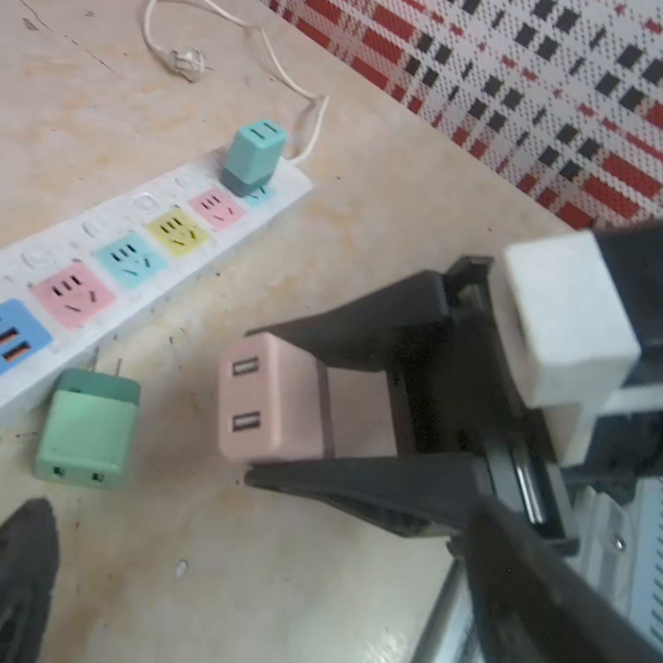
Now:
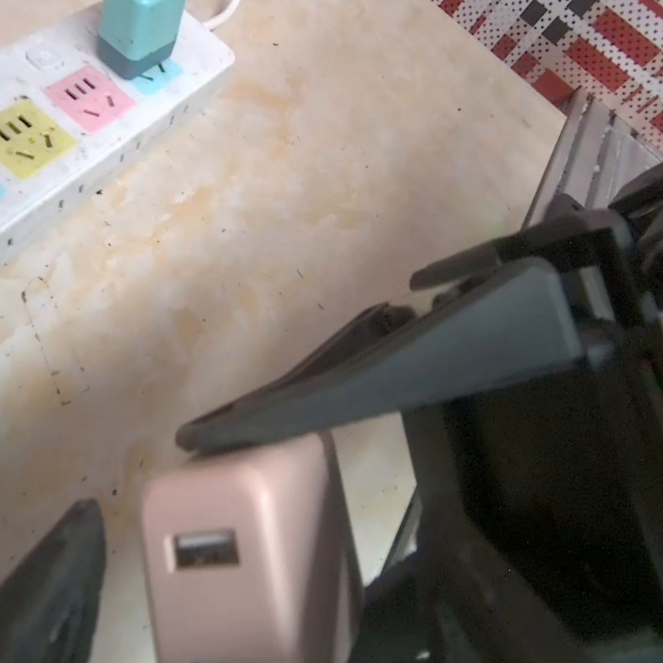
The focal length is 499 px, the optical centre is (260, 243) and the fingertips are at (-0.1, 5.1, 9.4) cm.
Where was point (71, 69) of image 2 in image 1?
[204, 189]
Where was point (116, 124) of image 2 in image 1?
[234, 226]
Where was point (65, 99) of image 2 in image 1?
[201, 208]
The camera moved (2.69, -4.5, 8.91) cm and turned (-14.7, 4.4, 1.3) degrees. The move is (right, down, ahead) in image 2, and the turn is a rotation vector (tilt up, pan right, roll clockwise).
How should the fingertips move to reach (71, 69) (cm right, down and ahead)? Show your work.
Match in image 1: (204, 189)
Lens distortion: small
With the camera's turn undone = (204, 189) rotated by (14.7, -4.4, -1.3) degrees = (157, 53)
Disparity in x = 157 - 71 = 86 px
Pixels from centre = 157 - 260 = -103 px
Depth = (focal length · move right - pixels from centre · move ahead) / disparity = (499 · 2.69 - (-103) · 8.91) / 86 = (1342.31 - (-917.73)) / 86 = 2260.04 / 86 = 26.3 cm
Right of the camera ≈ -10.0 cm
Down from the camera ≈ -8.6 cm
From the fingertips = (right, down, depth) - fingertips = (-10.0, -8.6, 26.3) - (-0.1, 5.1, 9.4) = (-9.9, -13.7, 16.9) cm
Would the fingertips close on that exact spot? no
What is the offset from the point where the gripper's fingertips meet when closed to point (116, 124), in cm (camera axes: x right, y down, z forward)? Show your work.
Match in image 1: (234, 226)
Lens distortion: small
With the camera's turn undone = (234, 226) rotated by (14.7, -4.4, -1.3) degrees = (191, 94)
Disparity in x = 191 - 116 = 75 px
Pixels from centre = 191 - 260 = -69 px
Depth = (focal length · move right - pixels from centre · move ahead) / disparity = (499 · 2.69 - (-69) · 8.91) / 75 = (1342.31 - (-614.79)) / 75 = 1957.1 / 75 = 26.1 cm
Right of the camera ≈ -7.6 cm
Down from the camera ≈ -5.8 cm
From the fingertips = (right, down, depth) - fingertips = (-7.6, -5.8, 26.1) - (-0.1, 5.1, 9.4) = (-7.5, -10.9, 16.7) cm
Would the fingertips close on that exact spot? no
